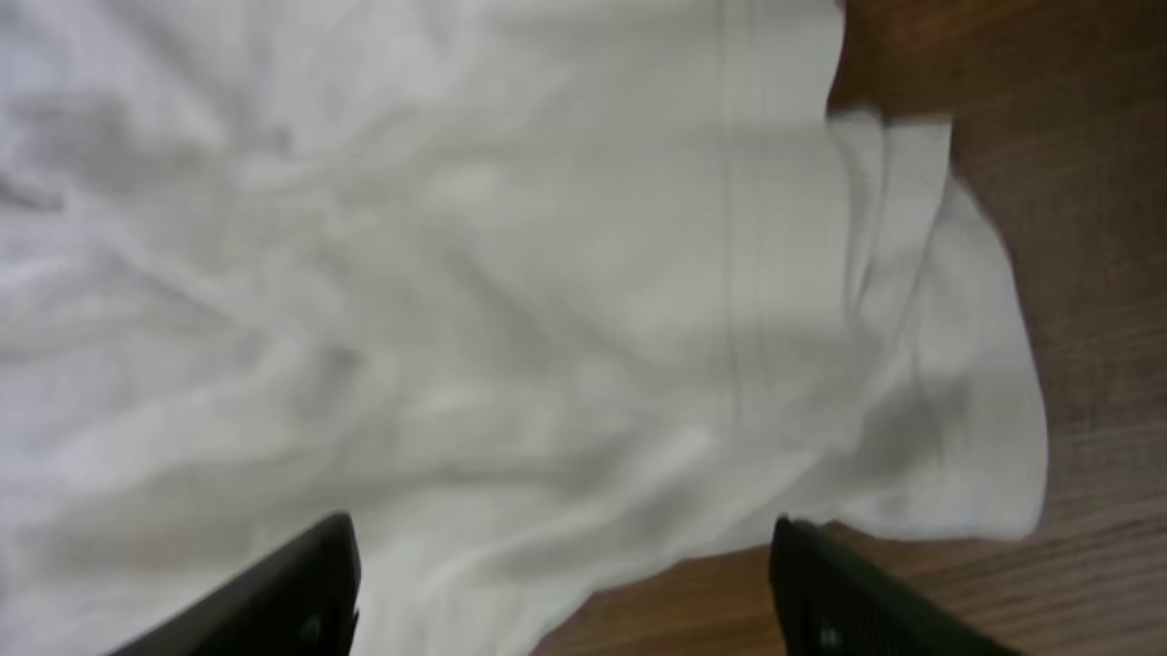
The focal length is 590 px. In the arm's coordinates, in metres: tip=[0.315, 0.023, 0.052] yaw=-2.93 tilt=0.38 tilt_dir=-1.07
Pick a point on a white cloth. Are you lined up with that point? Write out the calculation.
White cloth: at (471, 274)
Going straight down, the gripper lands at: (606, 441)
Error right in the image: about -0.036 m
Error up in the image: about 0.045 m
Image right, in the arm's axes = (cos(yaw), sin(yaw)) = (cos(-2.93), sin(-2.93)) = (-0.978, -0.210)
Image up, in the arm's axes = (-sin(yaw), cos(yaw)) = (0.210, -0.978)
Move = error right * image right + error up * image up = -0.036 * (-0.978, -0.210) + 0.045 * (0.210, -0.978) = (0.045, -0.036) m
Target = tip + move = (0.315, 0.023) + (0.045, -0.036) = (0.360, -0.013) m
Length of the move = sqrt(0.045^2 + (-0.036)^2) = 0.058 m
Lined up (within 0.02 m)? 0.058 >= 0.02, so no
